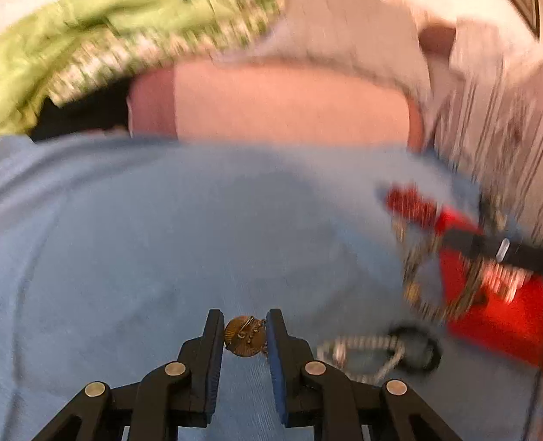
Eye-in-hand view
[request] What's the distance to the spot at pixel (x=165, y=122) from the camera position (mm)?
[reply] about 494 mm
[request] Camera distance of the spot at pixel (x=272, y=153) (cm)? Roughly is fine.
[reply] about 51 cm
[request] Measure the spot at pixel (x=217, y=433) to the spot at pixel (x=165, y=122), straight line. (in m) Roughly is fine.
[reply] about 0.54 m
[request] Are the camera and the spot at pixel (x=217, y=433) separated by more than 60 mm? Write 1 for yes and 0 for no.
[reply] 1
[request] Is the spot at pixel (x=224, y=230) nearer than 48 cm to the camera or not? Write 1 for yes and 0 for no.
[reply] 1
